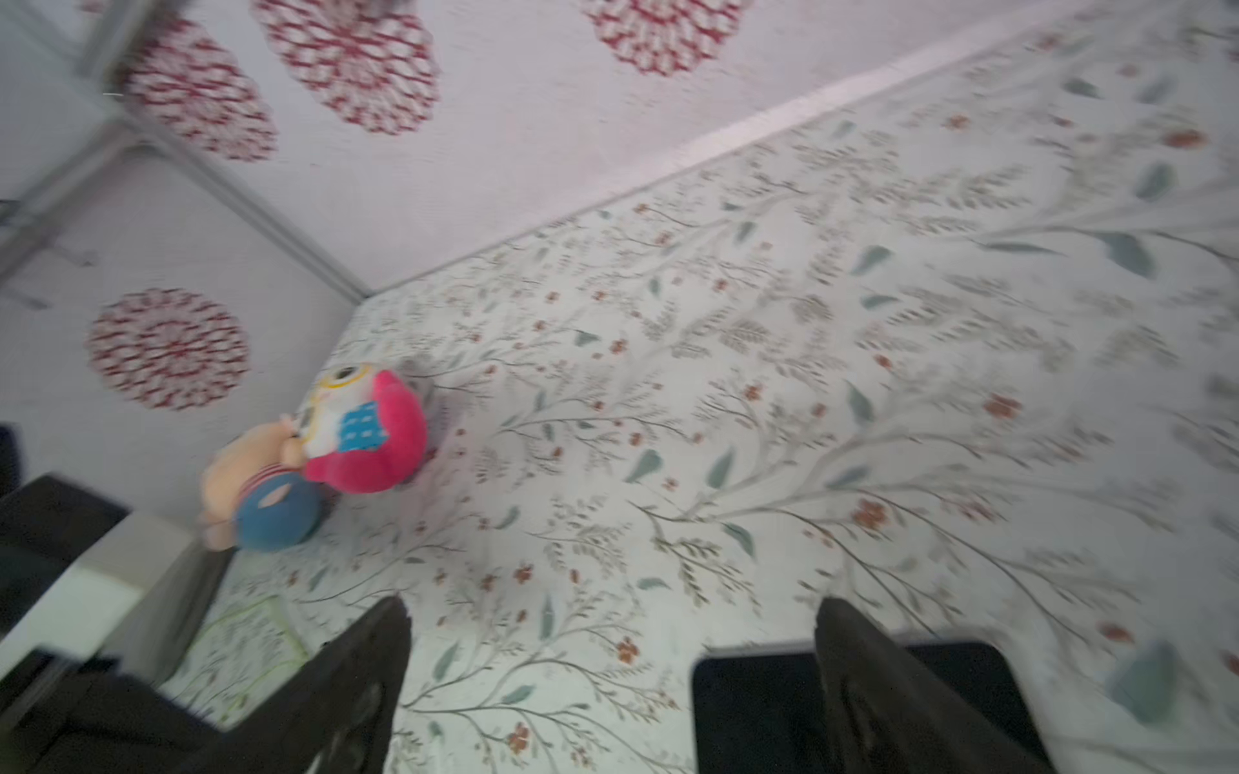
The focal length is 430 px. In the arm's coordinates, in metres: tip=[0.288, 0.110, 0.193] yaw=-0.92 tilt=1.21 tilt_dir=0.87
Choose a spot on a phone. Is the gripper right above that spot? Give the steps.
Phone: pixel (759, 709)
Where the gripper would land: (799, 704)
Gap right in the picture: about -0.020 m
Gap up in the picture: about -0.001 m
Picture right, in the arm's axes = (cos(yaw), sin(yaw)) = (cos(-0.92), sin(-0.92)) = (0.606, -0.796)
Picture up, in the arm's axes = (-sin(yaw), cos(yaw)) = (0.796, 0.606)
Move = gap right * picture right + gap up * picture up = -0.020 * (0.606, -0.796) + (-0.001) * (0.796, 0.606) = (-0.013, 0.015) m
Goal = tip + move = (0.288, 0.110) + (-0.013, 0.015) = (0.275, 0.125) m
Length of the move = sqrt((-0.013)^2 + 0.015^2) = 0.01985 m
Lined up (within 0.02 m)? 0.01985 < 0.02, so yes
